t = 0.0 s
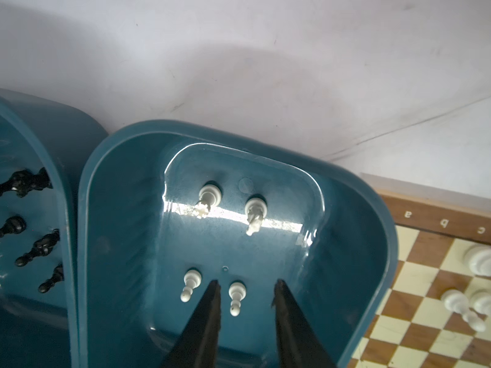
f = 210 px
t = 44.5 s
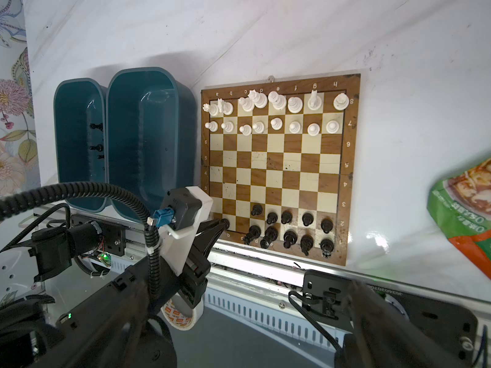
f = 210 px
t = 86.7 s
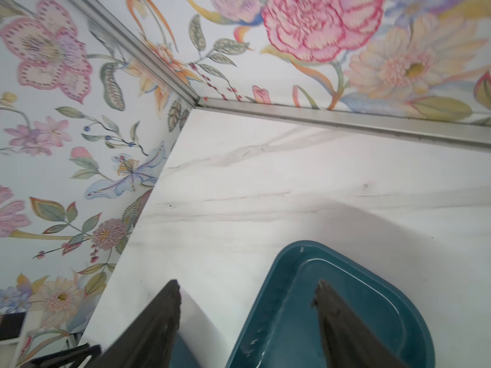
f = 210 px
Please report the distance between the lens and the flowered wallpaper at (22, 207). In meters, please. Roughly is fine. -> 0.45 meters
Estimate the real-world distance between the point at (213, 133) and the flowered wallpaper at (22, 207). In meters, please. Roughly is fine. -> 0.45 meters
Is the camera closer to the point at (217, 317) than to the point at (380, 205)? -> no
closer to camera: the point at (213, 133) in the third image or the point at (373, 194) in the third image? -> the point at (373, 194) in the third image
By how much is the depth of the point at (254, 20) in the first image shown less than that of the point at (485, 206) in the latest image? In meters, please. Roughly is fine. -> 0.10 meters
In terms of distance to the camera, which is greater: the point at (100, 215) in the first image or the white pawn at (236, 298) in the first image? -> the white pawn at (236, 298) in the first image
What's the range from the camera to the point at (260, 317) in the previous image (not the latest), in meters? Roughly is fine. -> 0.37 meters
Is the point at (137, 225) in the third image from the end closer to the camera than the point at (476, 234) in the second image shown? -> yes
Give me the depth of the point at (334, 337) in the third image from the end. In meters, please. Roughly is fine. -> 0.13 meters
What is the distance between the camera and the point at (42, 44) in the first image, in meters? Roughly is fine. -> 0.15 meters
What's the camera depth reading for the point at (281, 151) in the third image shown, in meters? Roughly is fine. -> 0.40 meters
